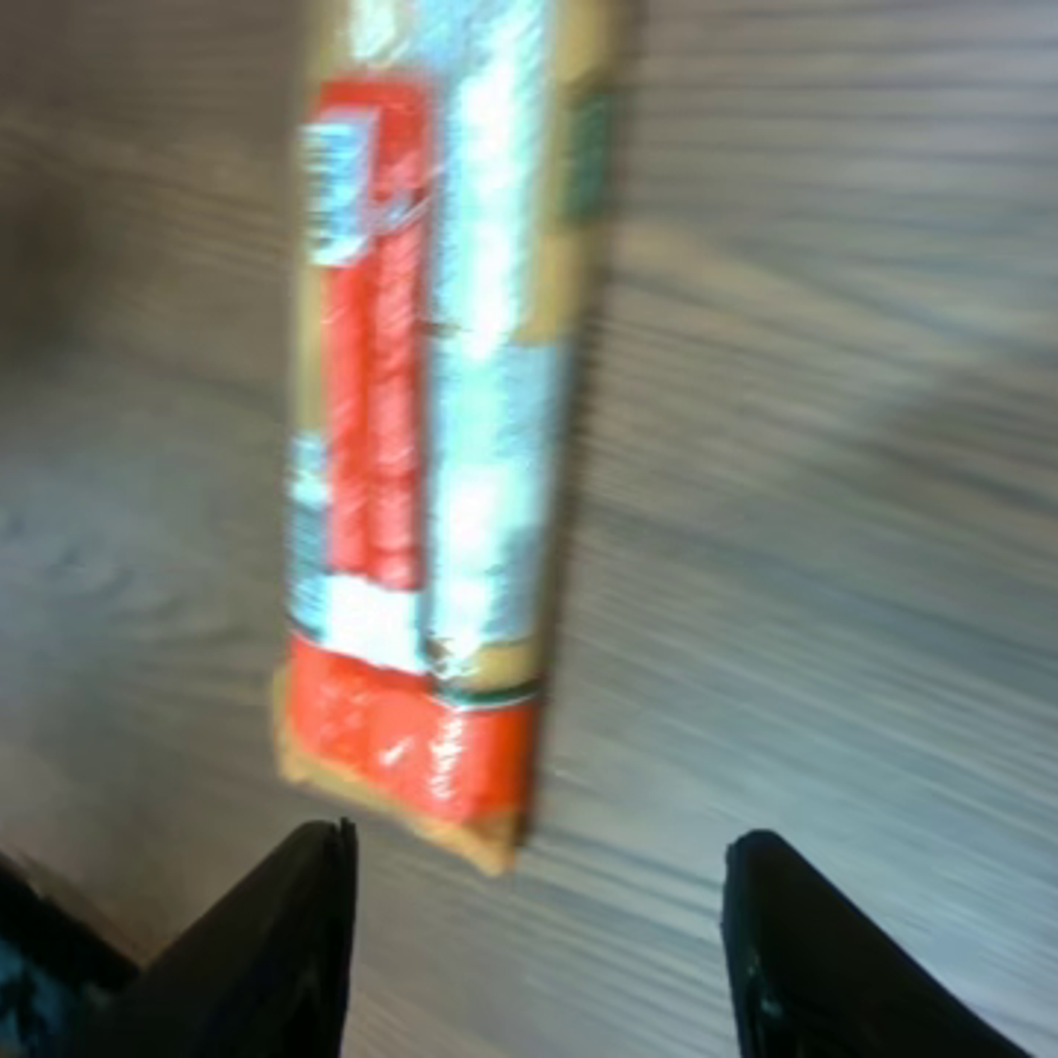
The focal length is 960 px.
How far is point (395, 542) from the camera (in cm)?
25.1
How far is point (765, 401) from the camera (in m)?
0.230
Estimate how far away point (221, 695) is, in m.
0.360
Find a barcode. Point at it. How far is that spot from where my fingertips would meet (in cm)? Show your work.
Where the fingertips would meet: pixel (545, 875), depth ≈ 9.5 cm
Barcode: pixel (336, 151), depth ≈ 22.3 cm
Ahead = object depth − fingertip depth = 22.3 − 9.5 = 12.8 cm
Right of the fingertips ≈ -4.9 cm
Down from the fingertips ≈ -12.3 cm
Straight-line distance = √(ahead² + right² + down²) = √(12.8² + (-4.9)² + (-12.3)²) = 18.4 cm
